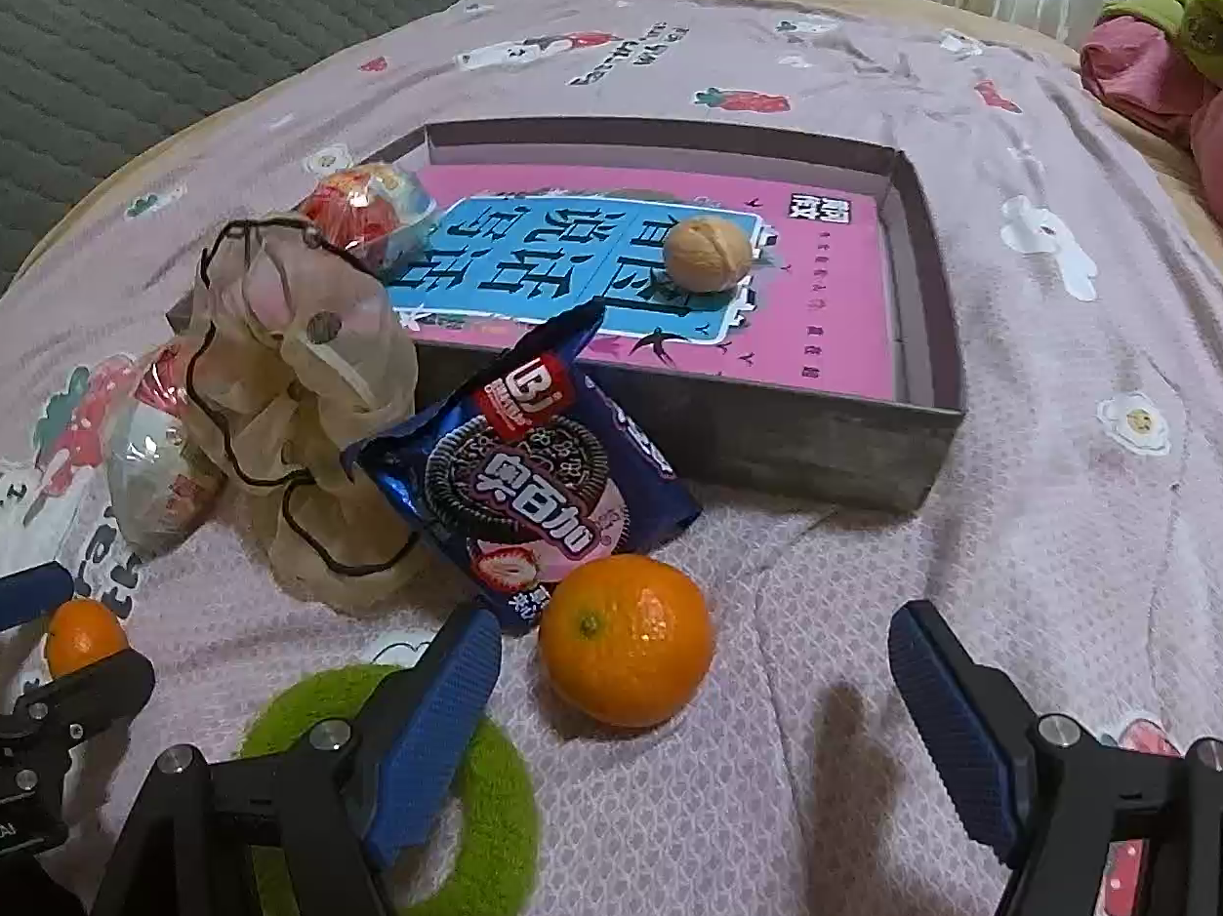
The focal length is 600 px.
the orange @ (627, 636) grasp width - 4 centimeters.
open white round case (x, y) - Not found.
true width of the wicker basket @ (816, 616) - Not in the image.
